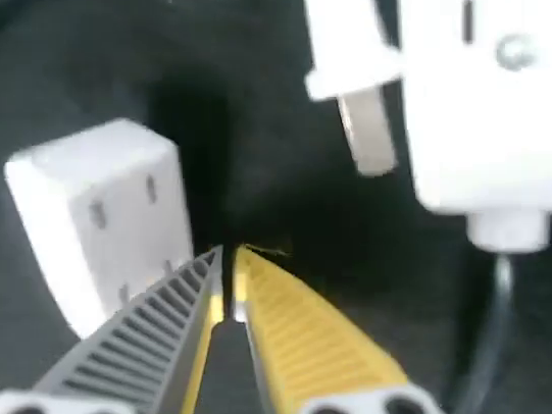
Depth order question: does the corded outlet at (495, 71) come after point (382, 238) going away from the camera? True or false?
False.

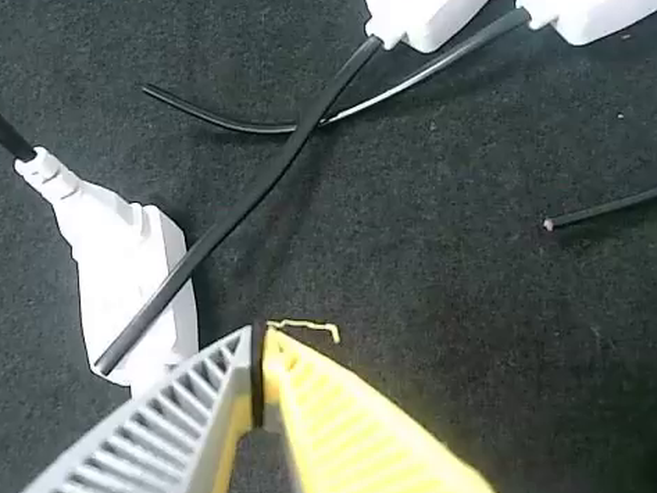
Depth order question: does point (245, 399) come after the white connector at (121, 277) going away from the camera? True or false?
False.

